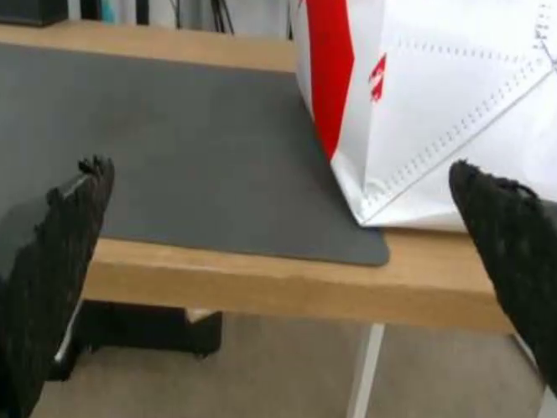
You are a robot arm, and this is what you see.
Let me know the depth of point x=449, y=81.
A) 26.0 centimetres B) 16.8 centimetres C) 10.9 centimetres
A
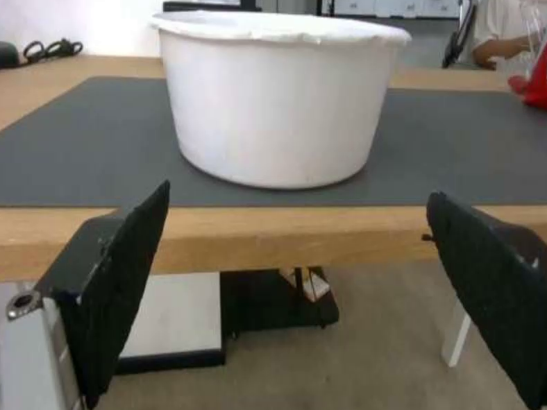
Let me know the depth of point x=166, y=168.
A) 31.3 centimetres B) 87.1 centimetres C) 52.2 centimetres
A
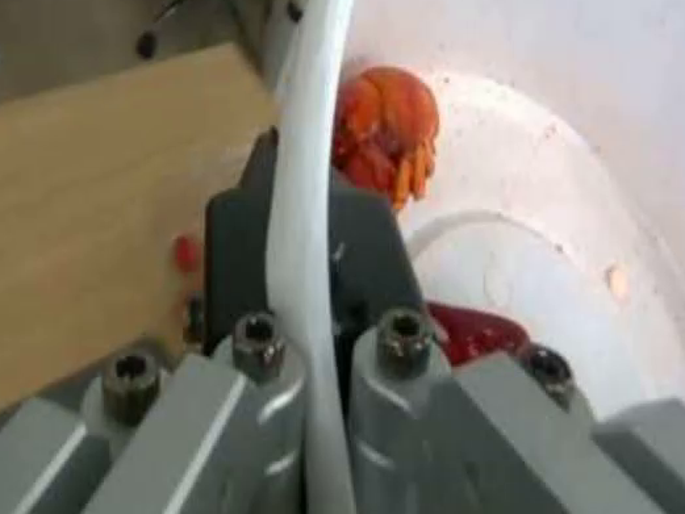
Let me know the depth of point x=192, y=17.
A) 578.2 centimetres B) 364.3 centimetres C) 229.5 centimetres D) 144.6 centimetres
C
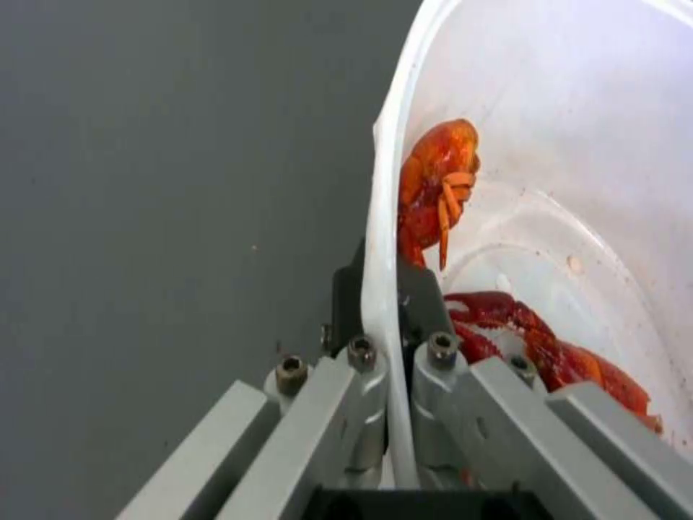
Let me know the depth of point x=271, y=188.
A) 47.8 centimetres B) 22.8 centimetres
B
